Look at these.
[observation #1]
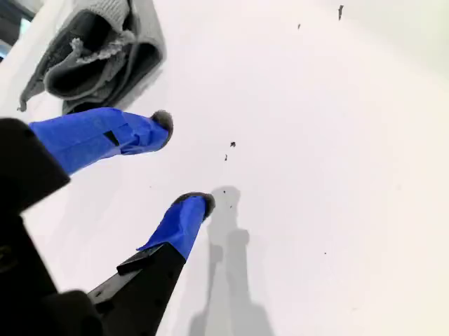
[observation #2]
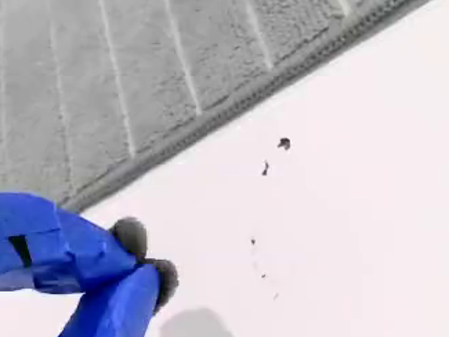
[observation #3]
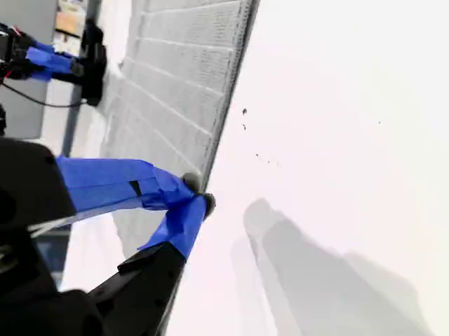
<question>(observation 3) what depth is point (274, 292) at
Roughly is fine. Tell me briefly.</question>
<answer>About 14 centimetres.</answer>
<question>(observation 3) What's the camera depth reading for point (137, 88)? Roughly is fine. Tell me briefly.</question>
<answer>It's roughly 37 centimetres from the lens.</answer>
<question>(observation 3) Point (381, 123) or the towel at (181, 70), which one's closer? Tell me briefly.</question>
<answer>That's point (381, 123).</answer>
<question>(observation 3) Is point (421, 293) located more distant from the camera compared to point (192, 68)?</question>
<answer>No</answer>
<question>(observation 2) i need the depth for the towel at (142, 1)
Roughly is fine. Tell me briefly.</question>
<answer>I'd say 23 centimetres.</answer>
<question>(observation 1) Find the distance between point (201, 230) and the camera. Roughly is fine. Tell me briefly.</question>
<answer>18 centimetres or so.</answer>
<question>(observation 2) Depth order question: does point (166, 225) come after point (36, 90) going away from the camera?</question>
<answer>No</answer>
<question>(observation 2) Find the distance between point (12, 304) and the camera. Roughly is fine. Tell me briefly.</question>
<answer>21 centimetres, roughly.</answer>
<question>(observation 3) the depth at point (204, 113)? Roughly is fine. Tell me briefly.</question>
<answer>Point (204, 113) sits about 21 centimetres away.</answer>
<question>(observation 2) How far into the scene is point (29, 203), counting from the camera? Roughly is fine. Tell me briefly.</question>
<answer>10 centimetres or so.</answer>
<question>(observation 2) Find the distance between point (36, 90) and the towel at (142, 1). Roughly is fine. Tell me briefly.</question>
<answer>Around 6 centimetres, point to point.</answer>
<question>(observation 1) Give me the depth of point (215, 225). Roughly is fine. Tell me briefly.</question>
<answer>17 centimetres or so.</answer>
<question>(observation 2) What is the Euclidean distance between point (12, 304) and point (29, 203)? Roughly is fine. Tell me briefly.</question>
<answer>Around 12 centimetres.</answer>
